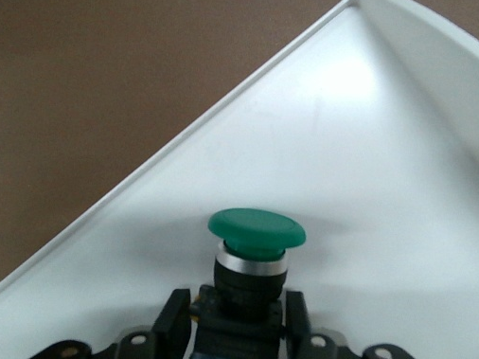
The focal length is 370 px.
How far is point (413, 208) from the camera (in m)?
0.193
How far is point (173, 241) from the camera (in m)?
0.204
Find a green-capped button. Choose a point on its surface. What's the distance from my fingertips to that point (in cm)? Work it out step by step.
Where the fingertips would meet: at (239, 312), depth ≈ 16.4 cm
Green-capped button: at (256, 234), depth ≈ 14.3 cm
Ahead = object depth - fingertip depth = 14.3 - 16.4 = -2.1 cm
Right of the fingertips ≈ 0.8 cm
Down from the fingertips ≈ -3.8 cm
Straight-line distance = sqrt(ahead^2 + right^2 + down^2) = sqrt((-2.1)^2 + 0.8^2 + (-3.8)^2) = 4.4 cm
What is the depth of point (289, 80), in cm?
19.5
